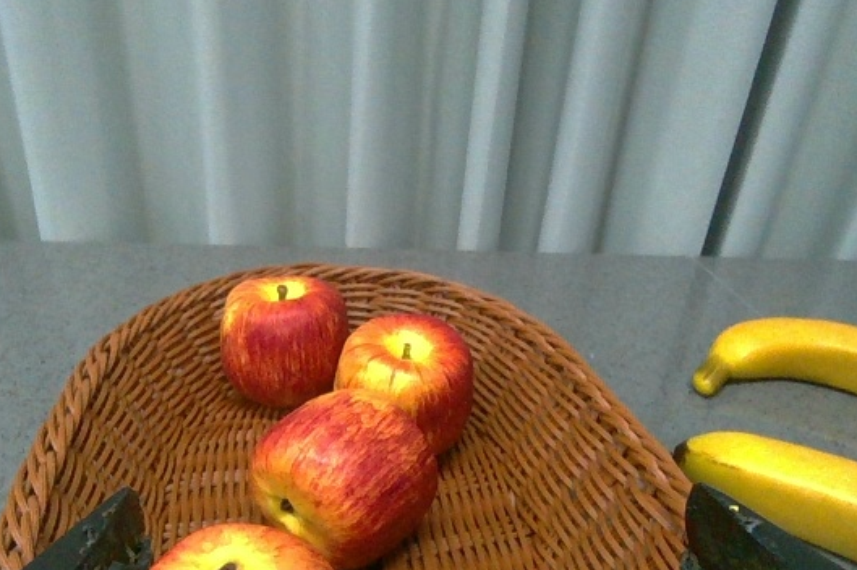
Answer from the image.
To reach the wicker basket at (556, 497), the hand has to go right.
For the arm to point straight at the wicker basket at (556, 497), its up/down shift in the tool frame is 122 mm down.
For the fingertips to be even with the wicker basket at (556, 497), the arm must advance 135 mm.
